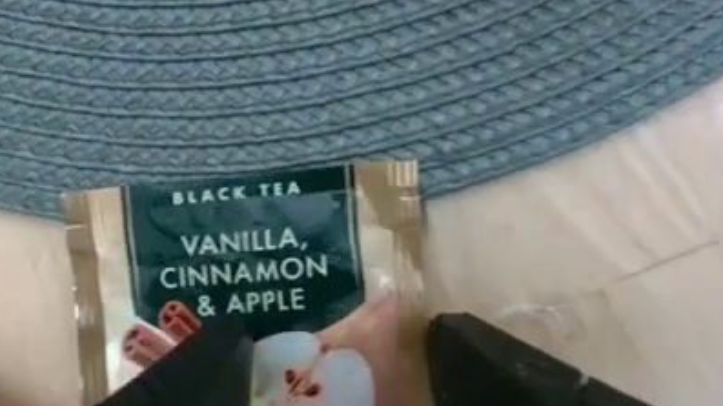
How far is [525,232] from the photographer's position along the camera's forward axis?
111 mm

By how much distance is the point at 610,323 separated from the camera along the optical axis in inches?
4.45

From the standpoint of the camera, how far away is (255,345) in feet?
0.340

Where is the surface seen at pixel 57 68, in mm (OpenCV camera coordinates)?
(-59, -26, 109)

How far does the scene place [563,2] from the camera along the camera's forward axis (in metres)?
0.113

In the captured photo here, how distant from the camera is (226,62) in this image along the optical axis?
110 millimetres

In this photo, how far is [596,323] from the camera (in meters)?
0.113

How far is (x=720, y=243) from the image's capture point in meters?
0.115

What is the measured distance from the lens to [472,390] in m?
0.088

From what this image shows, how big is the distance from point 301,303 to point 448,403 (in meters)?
0.030

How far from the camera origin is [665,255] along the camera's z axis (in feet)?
0.374

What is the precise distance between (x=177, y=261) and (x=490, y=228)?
2.26 inches

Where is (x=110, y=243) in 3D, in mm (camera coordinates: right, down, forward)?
(-46, 7, 103)

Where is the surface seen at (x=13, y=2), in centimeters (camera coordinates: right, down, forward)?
(-6.8, -3.9, 10.8)

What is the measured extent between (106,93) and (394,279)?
0.065m

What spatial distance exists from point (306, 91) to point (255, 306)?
0.041 metres

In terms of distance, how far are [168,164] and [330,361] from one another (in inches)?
1.86

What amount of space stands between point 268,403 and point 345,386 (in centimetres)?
1.4
